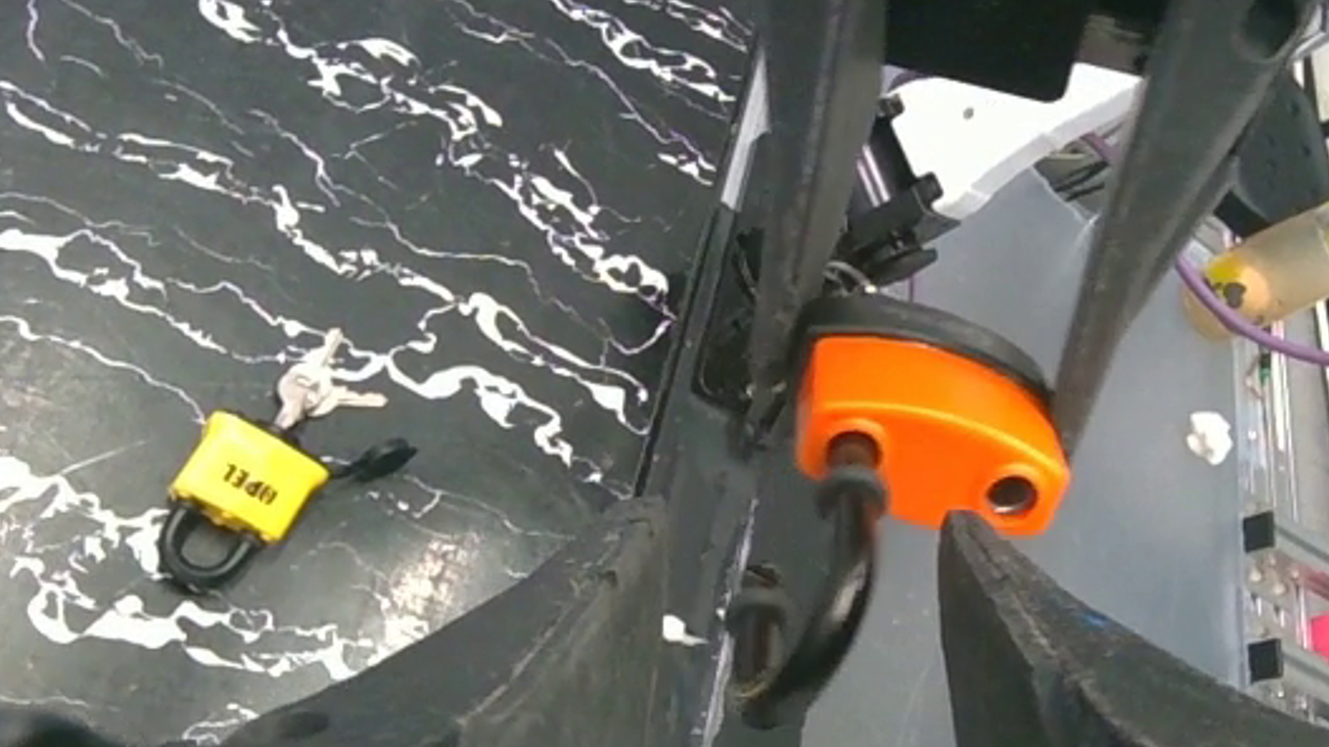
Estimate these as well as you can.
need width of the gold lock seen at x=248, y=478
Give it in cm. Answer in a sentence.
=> Measured across, the gold lock seen at x=248, y=478 comes to 4.5 centimetres.
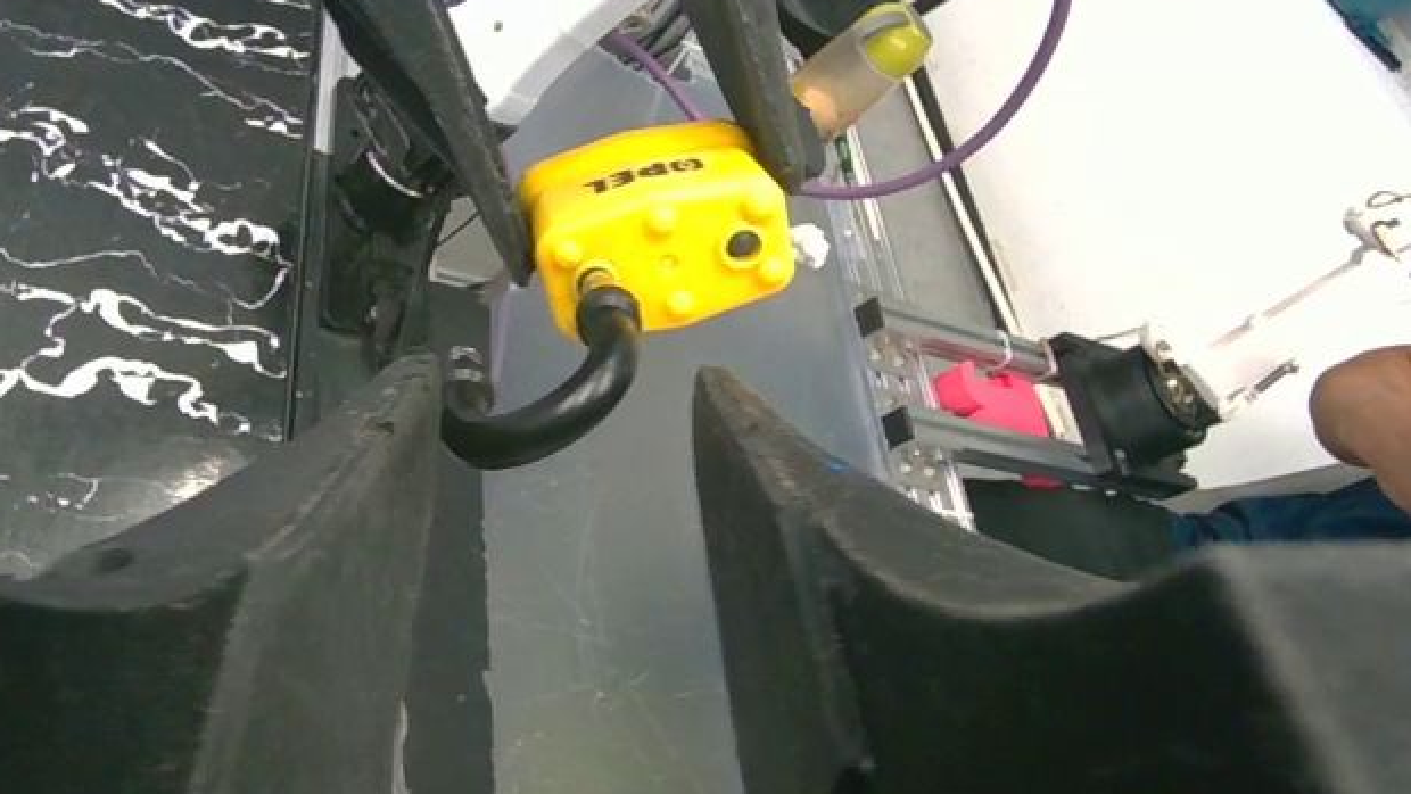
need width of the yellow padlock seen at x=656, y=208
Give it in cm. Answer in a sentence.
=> Measured across, the yellow padlock seen at x=656, y=208 comes to 4.4 centimetres.
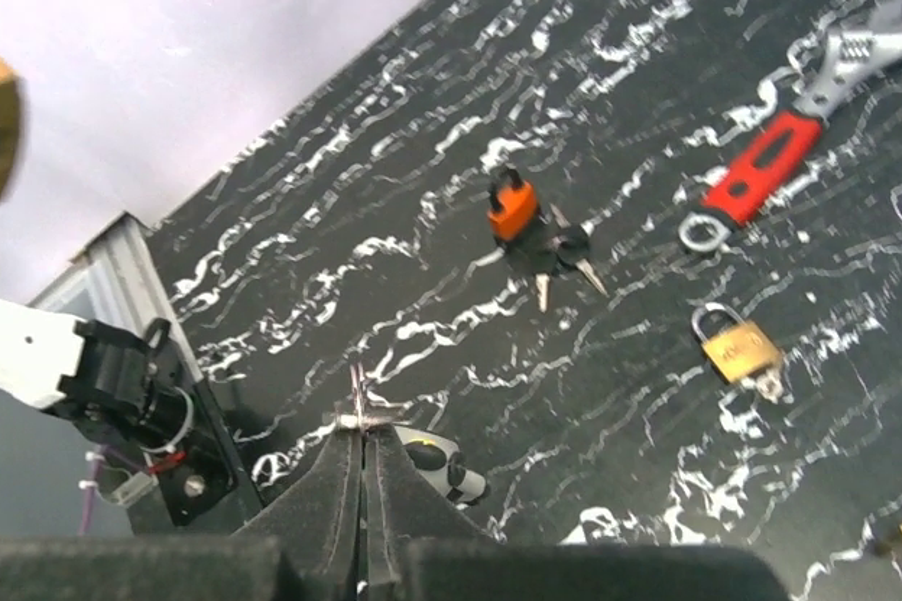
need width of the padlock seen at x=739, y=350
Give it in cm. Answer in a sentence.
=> Measured across, the padlock seen at x=739, y=350 comes to 3.8 centimetres.
